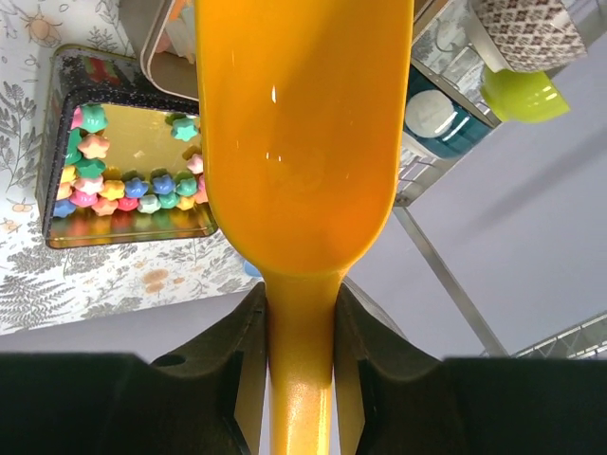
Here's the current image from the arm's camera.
Taking depth into account, what's the distance between point (454, 420) and point (469, 245)?
Estimated: 67.2 centimeters.
What's the depth to point (159, 279)?
Depth: 58.4 centimeters.
Could you estimate how far point (469, 245) is from the camera?
I'd say 64.6 centimeters.
How far does the camera sit from point (75, 346)?
Somewhere near 58.1 centimeters.
